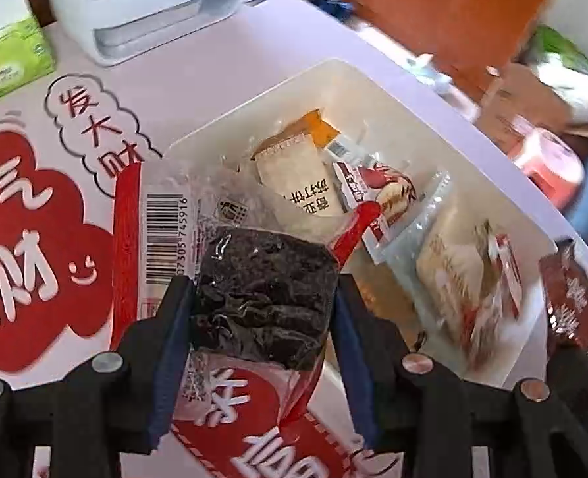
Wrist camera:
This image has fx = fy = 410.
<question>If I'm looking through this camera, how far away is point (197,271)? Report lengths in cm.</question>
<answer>11.8</answer>
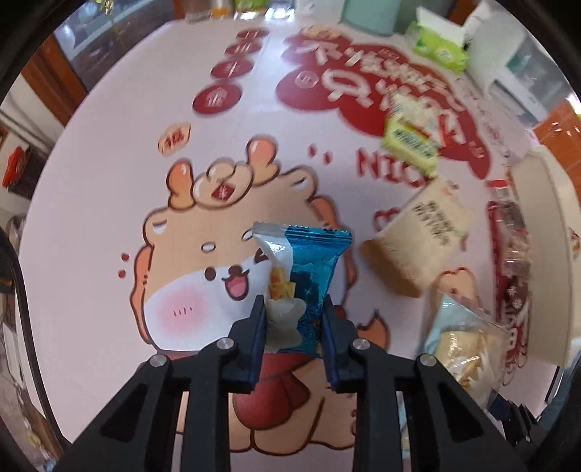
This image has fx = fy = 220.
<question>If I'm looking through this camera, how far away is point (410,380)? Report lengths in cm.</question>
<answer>6.0</answer>
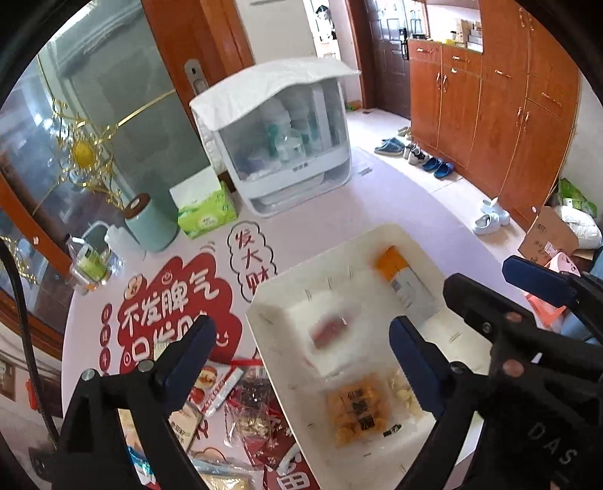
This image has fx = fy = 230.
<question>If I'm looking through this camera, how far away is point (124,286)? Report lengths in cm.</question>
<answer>49.1</answer>
